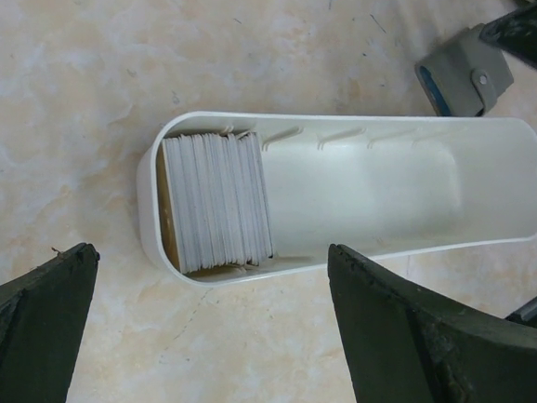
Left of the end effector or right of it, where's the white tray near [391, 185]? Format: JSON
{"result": "right"}
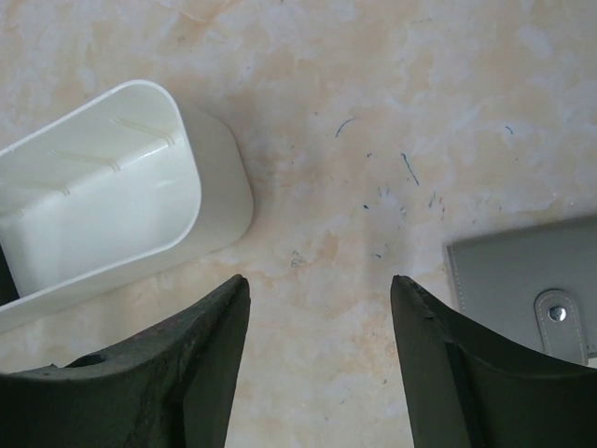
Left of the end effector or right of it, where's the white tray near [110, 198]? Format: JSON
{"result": "left"}
